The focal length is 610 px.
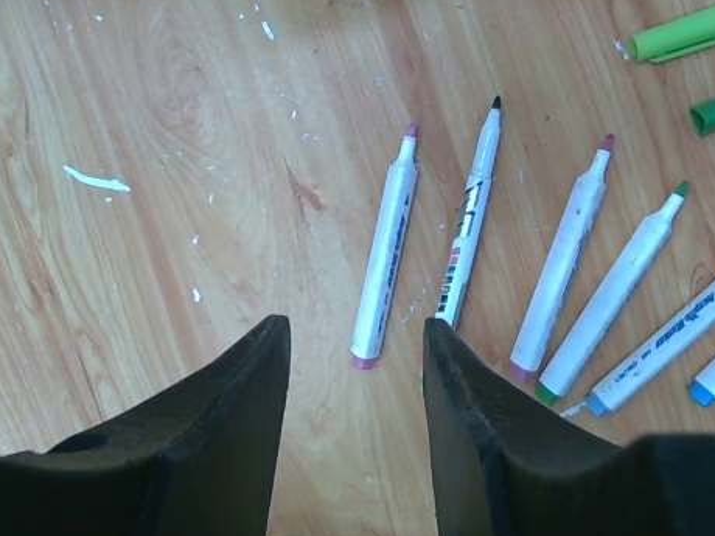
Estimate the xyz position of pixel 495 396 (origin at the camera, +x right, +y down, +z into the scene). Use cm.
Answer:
(2.1, 2.0, 9.4)

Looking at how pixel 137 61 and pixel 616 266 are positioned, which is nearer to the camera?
pixel 616 266

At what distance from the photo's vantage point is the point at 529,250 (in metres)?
0.266

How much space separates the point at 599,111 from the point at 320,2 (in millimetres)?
129

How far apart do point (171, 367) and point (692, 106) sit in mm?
264

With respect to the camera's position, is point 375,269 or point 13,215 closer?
point 375,269

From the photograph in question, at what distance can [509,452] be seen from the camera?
68mm

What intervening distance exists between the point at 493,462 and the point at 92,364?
281 millimetres

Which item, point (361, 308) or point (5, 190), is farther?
point (5, 190)

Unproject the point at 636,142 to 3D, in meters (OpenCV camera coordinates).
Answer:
(0.119, -0.054, 0.252)

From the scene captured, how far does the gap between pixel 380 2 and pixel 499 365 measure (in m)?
0.170

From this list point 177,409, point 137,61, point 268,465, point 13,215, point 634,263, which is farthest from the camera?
point 13,215

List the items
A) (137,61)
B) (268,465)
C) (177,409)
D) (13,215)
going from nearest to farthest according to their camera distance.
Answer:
(177,409) → (268,465) → (137,61) → (13,215)

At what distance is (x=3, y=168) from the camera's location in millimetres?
293

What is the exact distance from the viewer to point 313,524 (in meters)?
0.301

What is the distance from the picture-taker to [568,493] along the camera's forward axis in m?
0.045

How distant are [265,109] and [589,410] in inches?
7.91

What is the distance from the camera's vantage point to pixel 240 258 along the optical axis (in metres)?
0.284

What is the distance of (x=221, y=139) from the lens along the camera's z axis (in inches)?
10.88

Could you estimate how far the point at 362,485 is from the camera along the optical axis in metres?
0.295

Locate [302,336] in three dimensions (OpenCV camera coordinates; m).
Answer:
(-0.026, 0.032, 0.286)

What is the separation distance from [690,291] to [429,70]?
0.491ft

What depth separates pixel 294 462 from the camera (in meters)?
0.297
